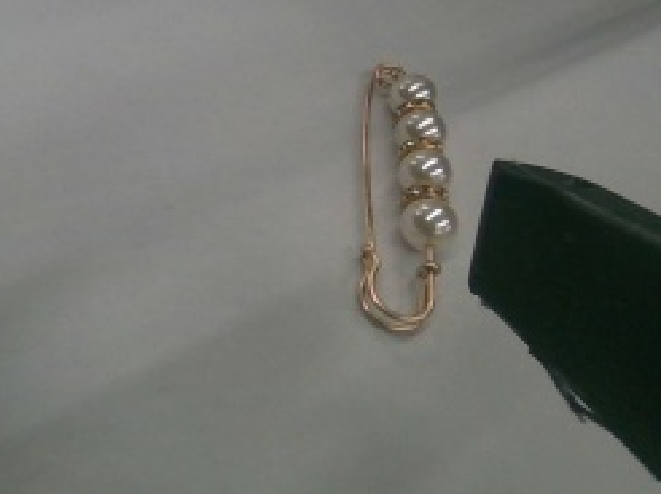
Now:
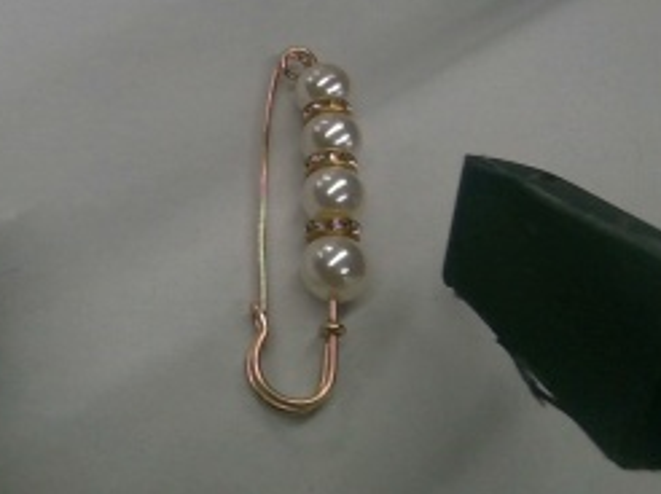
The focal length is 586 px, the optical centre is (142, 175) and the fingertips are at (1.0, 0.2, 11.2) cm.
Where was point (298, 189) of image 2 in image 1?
[394, 168]
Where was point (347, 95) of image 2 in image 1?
[434, 99]
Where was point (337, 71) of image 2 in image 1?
[426, 80]
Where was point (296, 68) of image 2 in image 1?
[388, 79]
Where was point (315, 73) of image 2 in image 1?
[407, 82]
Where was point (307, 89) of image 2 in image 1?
[400, 94]
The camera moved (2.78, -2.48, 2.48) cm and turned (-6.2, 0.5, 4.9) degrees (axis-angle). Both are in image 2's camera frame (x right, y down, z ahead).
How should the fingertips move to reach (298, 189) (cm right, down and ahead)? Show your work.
Same point in image 1: (394, 168)
Lens distortion: small
Without the rotation = (394, 168) rotated by (6.2, -0.5, -4.9) degrees = (386, 83)
Shift in y = 83 - 189 = -106 px
Pixels from centre = 83 - 175 = -92 px
Depth = (focal length * move down - pixels from centre * move ahead) / shift = (586 * (-2.48) - (-92) * 2.48) / (-106) = (-1453.28 - (-228.16)) / (-106) = -1225.12 / (-106) = 11.6 cm
Right of the camera = (x - centre x) * depth / focal length = (298 - 142) * 11.6 / 586 = 3.1 cm
Down from the camera = (y - centre y) * depth / focal length = (189 - 175) * 11.6 / 586 = 0.3 cm
Offset = (right, down, depth) - fingertips = (3.1, 0.3, 11.6) - (1.0, 0.2, 11.2) = (2.1, 0.1, 0.4) cm
Between the fingers? maybe
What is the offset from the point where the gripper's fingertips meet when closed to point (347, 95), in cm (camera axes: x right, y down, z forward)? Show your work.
Same point in image 1: (434, 99)
Lens distortion: small
Without the rotation = (434, 99) rotated by (6.2, -0.5, -4.9) degrees = (424, 9)
Shift in y = 9 - 95 = -86 px
Pixels from centre = 9 - 175 = -166 px
Depth = (focal length * move down - pixels from centre * move ahead) / shift = (586 * (-2.48) - (-166) * 2.48) / (-86) = (-1453.28 - (-411.68)) / (-86) = -1041.6 / (-86) = 12.1 cm
Right of the camera = (x - centre x) * depth / focal length = (347 - 142) * 12.1 / 586 = 4.2 cm
Down from the camera = (y - centre y) * depth / focal length = (95 - 175) * 12.1 / 586 = -1.7 cm
Offset = (right, down, depth) - fingertips = (4.2, -1.7, 12.1) - (1.0, 0.2, 11.2) = (3.2, -1.9, 0.9) cm
Between the fingers? maybe
